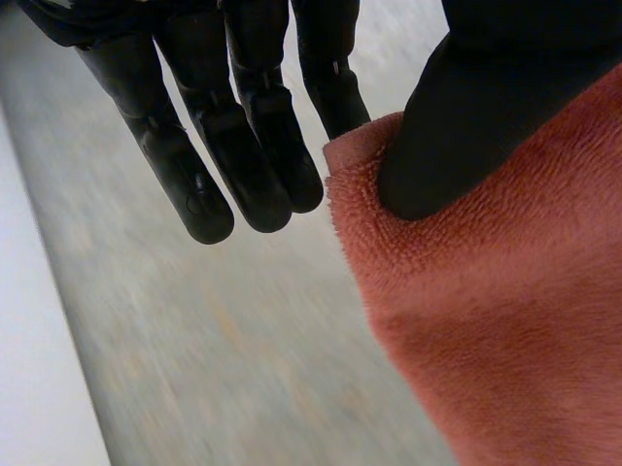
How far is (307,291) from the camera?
22.41 inches

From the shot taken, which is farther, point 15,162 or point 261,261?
point 15,162

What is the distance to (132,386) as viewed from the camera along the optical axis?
55.3 cm

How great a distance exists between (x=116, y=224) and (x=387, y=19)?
67.6cm

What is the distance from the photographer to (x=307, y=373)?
519 mm

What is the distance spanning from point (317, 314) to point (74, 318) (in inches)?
15.75

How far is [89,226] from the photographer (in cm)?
69.1

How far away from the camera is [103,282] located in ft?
2.089

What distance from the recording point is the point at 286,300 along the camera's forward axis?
56.9 cm

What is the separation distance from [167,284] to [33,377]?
0.210 m

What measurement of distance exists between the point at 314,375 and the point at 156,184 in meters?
0.450

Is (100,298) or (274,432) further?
(100,298)

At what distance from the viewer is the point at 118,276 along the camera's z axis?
63.8cm

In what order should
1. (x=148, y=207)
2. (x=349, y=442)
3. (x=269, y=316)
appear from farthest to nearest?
(x=148, y=207) > (x=269, y=316) > (x=349, y=442)

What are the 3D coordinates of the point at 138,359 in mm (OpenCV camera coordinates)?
(-260, 186, 570)

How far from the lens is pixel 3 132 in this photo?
2.640ft

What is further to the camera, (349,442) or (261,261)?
(261,261)

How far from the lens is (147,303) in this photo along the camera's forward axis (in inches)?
23.88

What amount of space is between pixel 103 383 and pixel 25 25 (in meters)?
0.996

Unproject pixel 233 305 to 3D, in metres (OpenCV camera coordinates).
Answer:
(-0.119, 0.105, 0.581)

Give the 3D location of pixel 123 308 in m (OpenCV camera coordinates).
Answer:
(-0.302, 0.116, 0.610)

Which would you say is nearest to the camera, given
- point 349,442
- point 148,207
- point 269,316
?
point 349,442

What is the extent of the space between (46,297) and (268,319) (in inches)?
14.64
